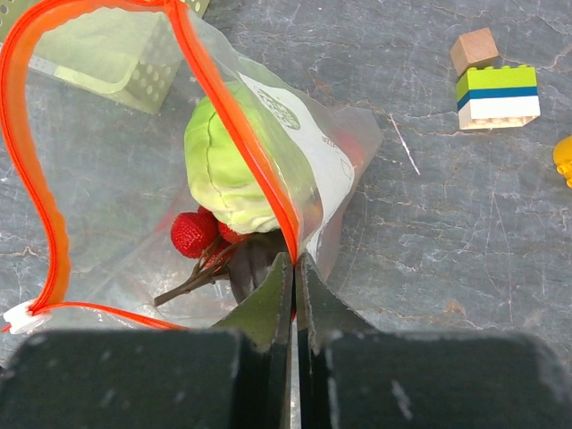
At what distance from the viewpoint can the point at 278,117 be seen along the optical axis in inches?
6.14

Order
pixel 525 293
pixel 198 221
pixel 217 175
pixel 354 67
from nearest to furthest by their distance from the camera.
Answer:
pixel 217 175 < pixel 198 221 < pixel 525 293 < pixel 354 67

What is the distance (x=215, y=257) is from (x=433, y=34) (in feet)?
1.050

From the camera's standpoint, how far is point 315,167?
163 millimetres

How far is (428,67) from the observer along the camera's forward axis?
0.395 metres

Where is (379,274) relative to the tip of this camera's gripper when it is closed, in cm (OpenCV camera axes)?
(8.8, 4.2, 22.4)

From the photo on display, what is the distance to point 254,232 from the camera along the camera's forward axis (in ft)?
0.869

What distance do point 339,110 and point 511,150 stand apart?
178 mm

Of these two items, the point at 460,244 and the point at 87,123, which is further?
the point at 87,123

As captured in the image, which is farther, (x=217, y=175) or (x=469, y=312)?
(x=469, y=312)

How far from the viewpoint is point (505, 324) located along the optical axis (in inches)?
14.13

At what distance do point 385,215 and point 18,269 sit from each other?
0.378 m

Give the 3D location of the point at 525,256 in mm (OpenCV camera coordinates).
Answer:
(233, 40, 365)

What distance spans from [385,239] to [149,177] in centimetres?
24.8

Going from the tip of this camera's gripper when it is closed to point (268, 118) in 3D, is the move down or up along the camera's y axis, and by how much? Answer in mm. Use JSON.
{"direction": "up", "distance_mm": 54}

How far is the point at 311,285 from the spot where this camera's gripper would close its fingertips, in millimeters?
43

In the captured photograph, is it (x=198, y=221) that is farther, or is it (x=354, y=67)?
(x=354, y=67)

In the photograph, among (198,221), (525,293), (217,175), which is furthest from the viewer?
(525,293)

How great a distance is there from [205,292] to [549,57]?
0.425m

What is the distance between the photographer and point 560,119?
0.378 m

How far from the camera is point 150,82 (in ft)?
1.198

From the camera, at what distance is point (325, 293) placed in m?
0.101

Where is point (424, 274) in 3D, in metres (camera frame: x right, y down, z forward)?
(0.135, 0.059, 0.370)

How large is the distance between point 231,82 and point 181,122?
11.41 inches

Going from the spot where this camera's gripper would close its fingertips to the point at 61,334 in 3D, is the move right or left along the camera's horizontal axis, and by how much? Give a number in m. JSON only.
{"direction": "left", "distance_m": 0.024}

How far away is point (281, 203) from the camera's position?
0.411 feet

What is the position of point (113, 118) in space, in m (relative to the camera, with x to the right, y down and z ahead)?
(-0.183, -0.102, 0.414)
